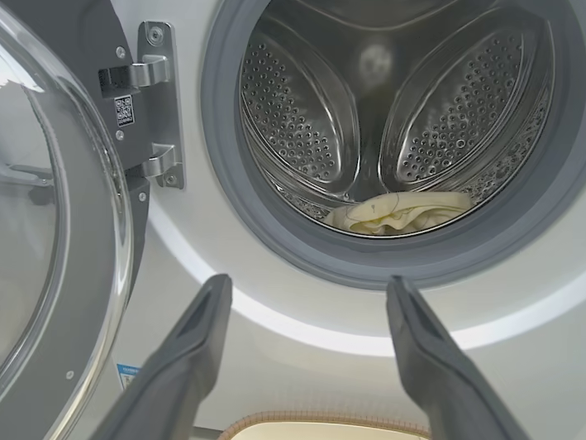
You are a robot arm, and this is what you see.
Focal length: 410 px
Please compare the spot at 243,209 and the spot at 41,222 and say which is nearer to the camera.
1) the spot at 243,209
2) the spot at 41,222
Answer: 2) the spot at 41,222
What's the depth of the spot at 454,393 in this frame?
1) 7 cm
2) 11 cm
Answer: 1) 7 cm
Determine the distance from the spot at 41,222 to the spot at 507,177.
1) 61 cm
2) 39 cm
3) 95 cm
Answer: 2) 39 cm
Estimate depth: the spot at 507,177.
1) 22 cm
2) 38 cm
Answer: 2) 38 cm
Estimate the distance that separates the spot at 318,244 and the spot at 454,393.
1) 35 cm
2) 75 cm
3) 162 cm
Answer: 1) 35 cm
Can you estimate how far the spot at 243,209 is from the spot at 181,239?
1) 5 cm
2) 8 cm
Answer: 2) 8 cm
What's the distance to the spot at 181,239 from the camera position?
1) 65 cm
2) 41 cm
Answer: 2) 41 cm
